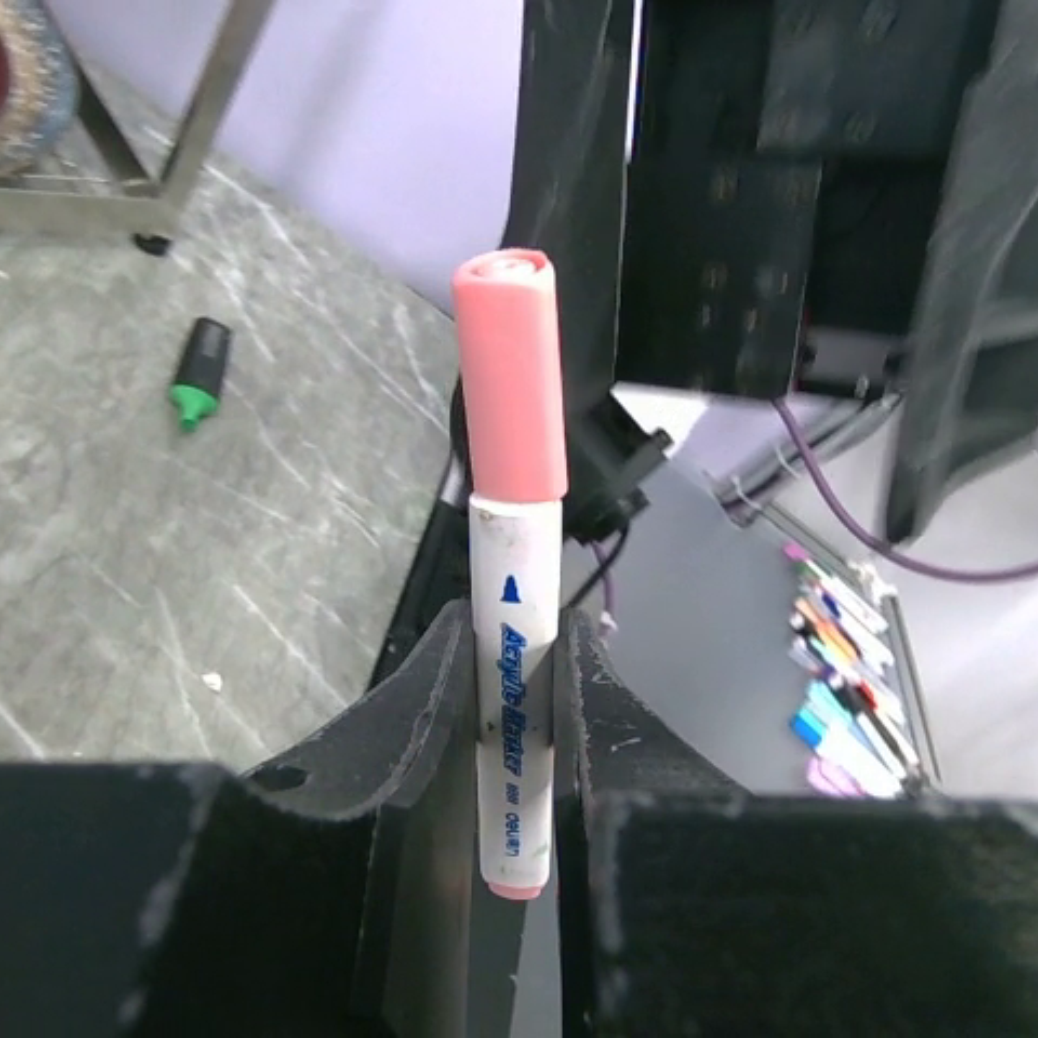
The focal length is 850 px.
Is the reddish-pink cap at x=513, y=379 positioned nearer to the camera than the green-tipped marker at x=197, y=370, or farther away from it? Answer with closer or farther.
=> closer
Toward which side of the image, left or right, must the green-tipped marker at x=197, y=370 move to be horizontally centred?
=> right
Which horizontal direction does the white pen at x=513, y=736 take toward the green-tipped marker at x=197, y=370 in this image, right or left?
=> left
